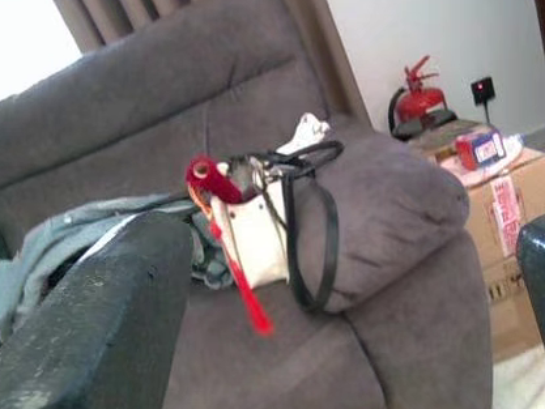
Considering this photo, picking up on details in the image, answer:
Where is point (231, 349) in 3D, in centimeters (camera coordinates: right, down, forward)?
(-6.3, 22.7, 83.2)

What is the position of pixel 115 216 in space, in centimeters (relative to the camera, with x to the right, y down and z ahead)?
(-29.1, 2.2, 100.9)

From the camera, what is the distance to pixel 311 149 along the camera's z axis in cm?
104.0

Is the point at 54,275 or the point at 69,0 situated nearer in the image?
the point at 54,275

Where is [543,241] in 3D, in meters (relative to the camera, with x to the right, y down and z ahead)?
(0.047, 0.006, 0.087)

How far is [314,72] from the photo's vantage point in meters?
1.25

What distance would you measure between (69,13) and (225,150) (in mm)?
638

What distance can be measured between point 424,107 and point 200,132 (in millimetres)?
730

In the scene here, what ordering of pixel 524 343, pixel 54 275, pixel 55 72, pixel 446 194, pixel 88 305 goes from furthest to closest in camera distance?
pixel 55 72 → pixel 524 343 → pixel 54 275 → pixel 446 194 → pixel 88 305

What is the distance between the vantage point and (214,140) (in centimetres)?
117.7

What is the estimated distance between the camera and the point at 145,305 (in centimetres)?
7.7

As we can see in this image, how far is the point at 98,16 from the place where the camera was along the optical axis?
1426mm

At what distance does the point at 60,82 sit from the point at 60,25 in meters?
0.37

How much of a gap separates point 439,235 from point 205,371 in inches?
16.18

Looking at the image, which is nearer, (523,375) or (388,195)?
(388,195)

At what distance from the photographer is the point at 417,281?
31.48 inches

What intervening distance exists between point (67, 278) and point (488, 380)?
95.0 cm

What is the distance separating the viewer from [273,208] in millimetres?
894

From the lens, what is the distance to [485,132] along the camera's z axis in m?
1.02

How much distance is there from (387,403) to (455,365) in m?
0.13

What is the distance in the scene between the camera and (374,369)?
2.752 ft

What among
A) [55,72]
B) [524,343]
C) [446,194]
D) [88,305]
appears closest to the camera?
[88,305]

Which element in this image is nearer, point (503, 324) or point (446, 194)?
point (446, 194)
